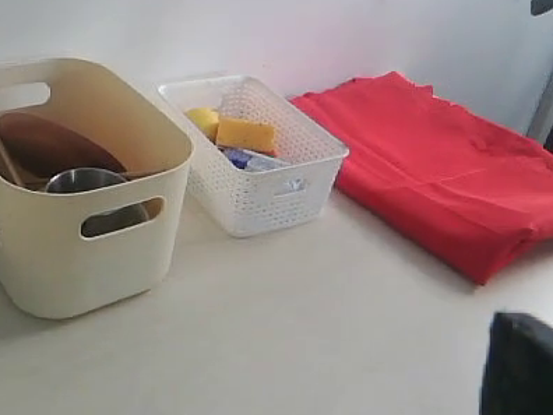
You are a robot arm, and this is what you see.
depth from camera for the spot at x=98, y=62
29.9 inches
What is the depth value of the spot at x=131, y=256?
23.3 inches
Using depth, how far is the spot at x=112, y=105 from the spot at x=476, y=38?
32.1 inches
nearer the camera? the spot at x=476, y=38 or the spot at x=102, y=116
The spot at x=102, y=116
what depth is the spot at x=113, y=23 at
29.1 inches
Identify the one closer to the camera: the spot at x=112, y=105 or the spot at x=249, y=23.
The spot at x=112, y=105
